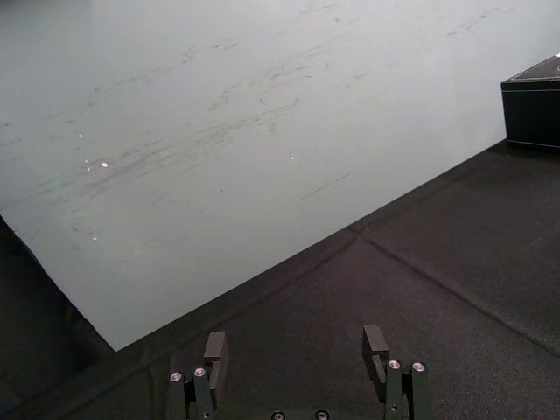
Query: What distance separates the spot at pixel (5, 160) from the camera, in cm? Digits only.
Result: 60.6
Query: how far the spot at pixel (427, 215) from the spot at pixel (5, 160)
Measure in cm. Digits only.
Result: 72.5
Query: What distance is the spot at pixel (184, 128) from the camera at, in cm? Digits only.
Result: 62.1
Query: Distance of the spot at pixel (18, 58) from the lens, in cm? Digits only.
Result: 58.6
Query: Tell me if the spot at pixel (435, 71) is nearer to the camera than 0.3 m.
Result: no
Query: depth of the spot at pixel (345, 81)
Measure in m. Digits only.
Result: 0.659
